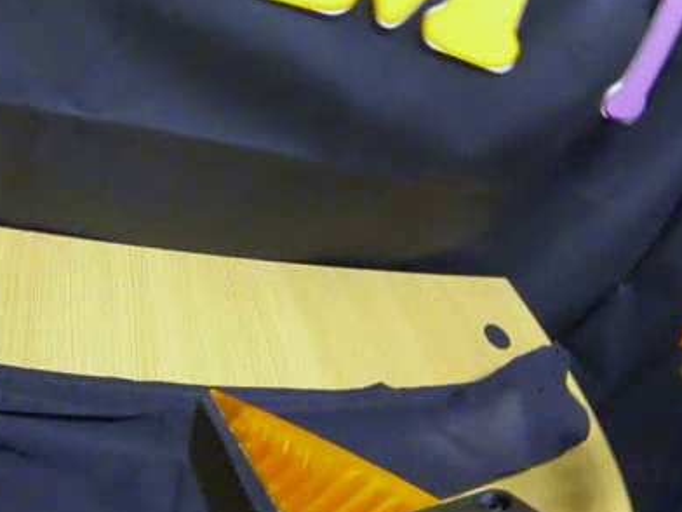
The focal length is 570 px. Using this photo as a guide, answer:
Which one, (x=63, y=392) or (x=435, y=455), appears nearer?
(x=63, y=392)

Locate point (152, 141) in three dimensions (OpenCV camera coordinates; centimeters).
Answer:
(-17.9, -12.5, 50.3)

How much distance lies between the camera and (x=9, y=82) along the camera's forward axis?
1.309ft

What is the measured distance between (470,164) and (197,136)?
0.366 m

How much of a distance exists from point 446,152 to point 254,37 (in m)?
0.299

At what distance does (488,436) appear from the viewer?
0.601 meters

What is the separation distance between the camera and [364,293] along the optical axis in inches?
29.90

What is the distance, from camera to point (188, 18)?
43.0cm

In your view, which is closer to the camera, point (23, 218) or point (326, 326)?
point (23, 218)

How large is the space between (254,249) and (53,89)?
34.3cm

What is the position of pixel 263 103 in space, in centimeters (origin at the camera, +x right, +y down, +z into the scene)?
(-7.0, -16.7, 52.4)

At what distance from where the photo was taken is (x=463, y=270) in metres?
0.920

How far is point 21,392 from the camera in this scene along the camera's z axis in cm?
38.4

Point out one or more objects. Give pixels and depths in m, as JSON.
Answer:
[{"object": "desk", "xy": [103, 305], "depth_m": 0.519}, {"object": "jeans", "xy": [173, 429], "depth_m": 0.432}]

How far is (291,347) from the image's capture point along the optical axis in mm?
608

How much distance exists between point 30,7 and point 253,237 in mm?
397

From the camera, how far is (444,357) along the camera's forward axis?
74.0 centimetres

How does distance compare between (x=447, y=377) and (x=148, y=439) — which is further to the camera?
(x=447, y=377)
